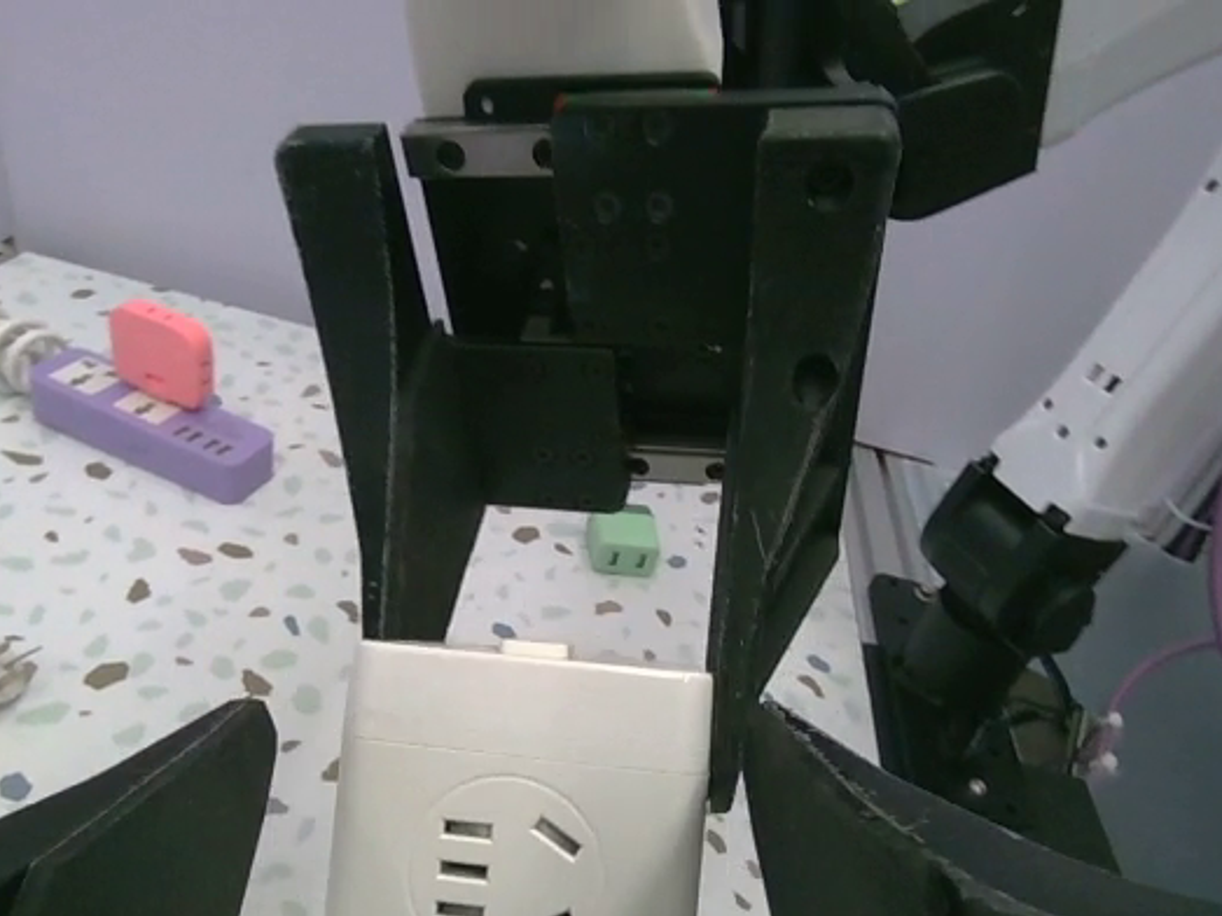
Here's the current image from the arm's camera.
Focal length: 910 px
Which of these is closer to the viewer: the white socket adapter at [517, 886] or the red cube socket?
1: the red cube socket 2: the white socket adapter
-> 2
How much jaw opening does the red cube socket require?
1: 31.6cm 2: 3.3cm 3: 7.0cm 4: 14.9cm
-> 3
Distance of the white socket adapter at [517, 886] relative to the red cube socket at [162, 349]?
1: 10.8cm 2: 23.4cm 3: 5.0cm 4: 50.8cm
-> 4
